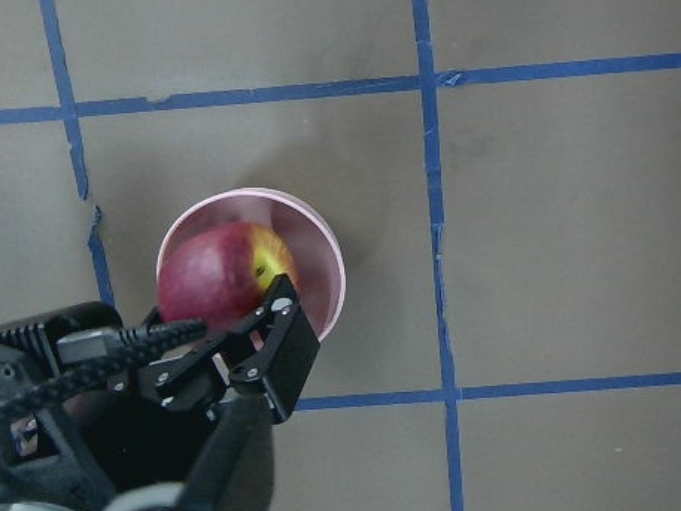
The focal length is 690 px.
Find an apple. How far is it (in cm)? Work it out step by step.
Position in the image: (219, 273)
Endpoints: (159, 312), (281, 239)
Size in pixels = √((281 − 159)² + (312 − 239)²) = 142 px
True size ≈ 8.2 cm
Distance from the camera = focal length × true size ÷ size in pixels = 690 × 8.2 ÷ 142 = 39.8 cm
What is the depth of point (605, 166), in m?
0.476
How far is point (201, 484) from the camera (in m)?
0.112
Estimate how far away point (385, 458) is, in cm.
53.5
